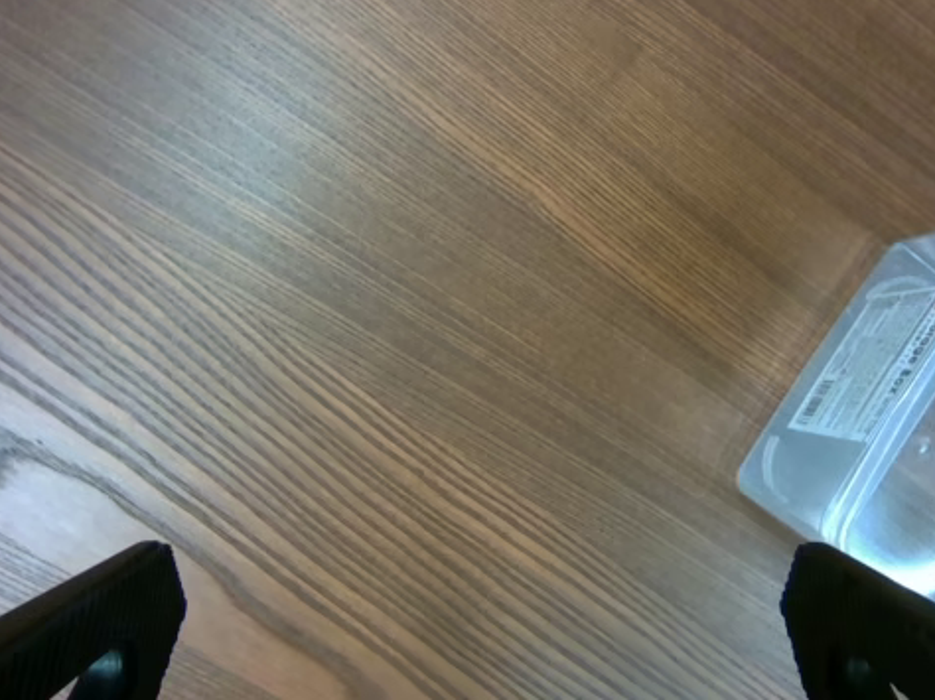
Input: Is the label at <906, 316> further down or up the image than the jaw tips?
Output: up
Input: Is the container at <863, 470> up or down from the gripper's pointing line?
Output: down
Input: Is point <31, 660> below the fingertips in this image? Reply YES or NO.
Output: YES
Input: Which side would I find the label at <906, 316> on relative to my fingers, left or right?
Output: right
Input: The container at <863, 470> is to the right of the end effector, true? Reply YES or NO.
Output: YES
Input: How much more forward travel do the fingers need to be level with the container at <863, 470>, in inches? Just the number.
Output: 4.6
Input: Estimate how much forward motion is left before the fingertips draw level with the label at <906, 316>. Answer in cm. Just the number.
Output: 18.6
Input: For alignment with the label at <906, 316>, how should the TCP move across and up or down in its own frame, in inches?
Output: right: 7.3, down: 1.5
